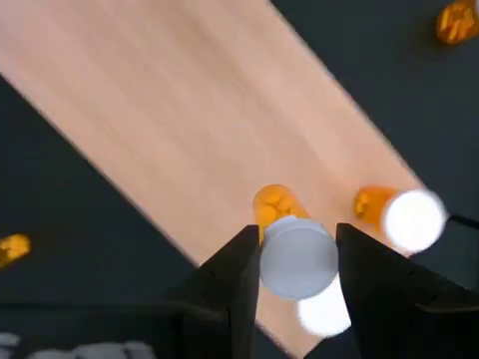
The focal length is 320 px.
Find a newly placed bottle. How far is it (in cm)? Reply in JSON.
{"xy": [468, 18], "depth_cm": 29.7}
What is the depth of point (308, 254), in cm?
9.8
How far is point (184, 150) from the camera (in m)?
0.27
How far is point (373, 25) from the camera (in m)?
0.33
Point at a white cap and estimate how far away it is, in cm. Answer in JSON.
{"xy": [299, 252], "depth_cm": 9.8}
